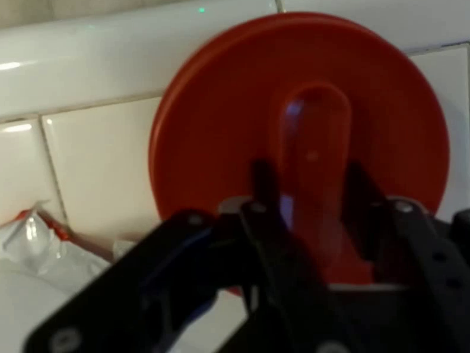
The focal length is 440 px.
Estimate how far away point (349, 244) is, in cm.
16.8
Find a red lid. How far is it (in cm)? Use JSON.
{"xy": [297, 93], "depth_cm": 15.4}
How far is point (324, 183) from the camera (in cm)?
16.1
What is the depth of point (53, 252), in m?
0.228
